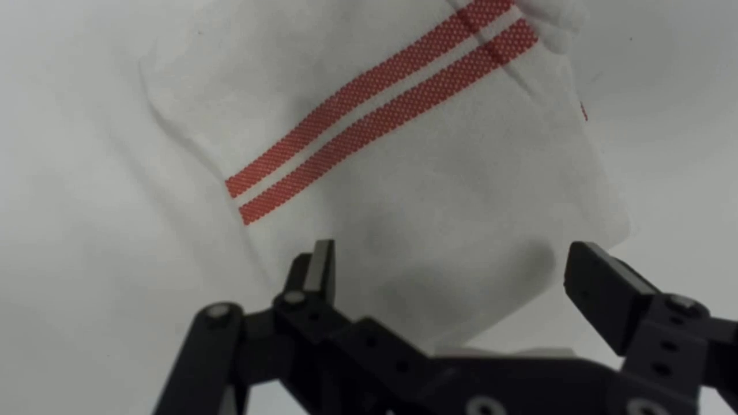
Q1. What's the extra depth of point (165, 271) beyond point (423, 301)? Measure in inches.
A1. 1.3in

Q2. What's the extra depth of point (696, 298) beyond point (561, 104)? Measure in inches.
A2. 1.9in

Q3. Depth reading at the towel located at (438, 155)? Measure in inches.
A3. 7.2in

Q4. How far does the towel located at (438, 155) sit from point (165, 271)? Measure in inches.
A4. 6.3in

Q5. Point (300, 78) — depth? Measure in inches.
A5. 7.2in

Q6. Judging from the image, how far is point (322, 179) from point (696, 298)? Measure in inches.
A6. 8.1in

